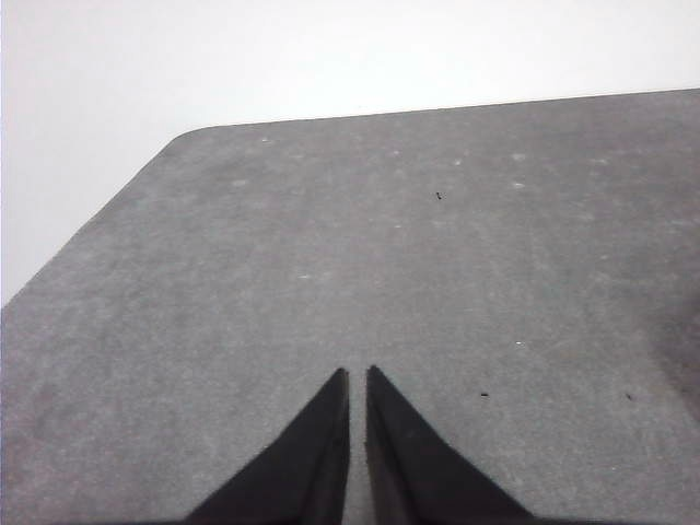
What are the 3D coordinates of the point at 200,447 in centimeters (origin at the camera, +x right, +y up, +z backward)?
(-8.1, -9.6, -25.7)

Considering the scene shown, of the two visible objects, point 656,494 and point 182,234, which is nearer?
point 656,494

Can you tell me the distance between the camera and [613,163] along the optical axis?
0.500 meters

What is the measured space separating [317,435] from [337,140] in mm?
583

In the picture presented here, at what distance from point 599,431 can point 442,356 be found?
9.0 cm

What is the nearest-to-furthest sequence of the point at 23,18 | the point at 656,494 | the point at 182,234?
the point at 656,494 < the point at 182,234 < the point at 23,18

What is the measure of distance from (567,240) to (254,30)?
0.494 metres

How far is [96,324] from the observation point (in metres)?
0.354

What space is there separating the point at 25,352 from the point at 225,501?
33.5 centimetres

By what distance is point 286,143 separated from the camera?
25.43 inches

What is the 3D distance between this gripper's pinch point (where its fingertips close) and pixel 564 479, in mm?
152

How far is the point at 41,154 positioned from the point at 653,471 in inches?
33.16

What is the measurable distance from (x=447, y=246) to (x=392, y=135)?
284 mm

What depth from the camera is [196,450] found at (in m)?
0.256

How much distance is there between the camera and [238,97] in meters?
0.704

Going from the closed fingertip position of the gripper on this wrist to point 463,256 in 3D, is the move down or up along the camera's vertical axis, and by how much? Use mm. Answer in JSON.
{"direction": "up", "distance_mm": 35}

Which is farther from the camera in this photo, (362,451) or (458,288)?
(458,288)

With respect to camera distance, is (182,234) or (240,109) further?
(240,109)

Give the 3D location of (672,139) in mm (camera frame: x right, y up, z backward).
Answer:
(338, 133, -538)

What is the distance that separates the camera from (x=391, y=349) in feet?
0.999

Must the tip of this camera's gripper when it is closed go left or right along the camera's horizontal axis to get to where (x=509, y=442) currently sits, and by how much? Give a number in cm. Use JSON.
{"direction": "right", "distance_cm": 7.2}

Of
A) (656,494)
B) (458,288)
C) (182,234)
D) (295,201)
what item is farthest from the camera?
(295,201)

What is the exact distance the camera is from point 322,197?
1.636 ft

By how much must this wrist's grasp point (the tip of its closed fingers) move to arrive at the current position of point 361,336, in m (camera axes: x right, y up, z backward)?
(0.001, -0.018, -0.195)

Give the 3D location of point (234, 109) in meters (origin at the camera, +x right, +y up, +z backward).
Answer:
(-0.177, 0.219, -0.713)

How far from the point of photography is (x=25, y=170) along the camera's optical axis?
76.0cm

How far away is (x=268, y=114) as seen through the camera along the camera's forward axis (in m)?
0.717
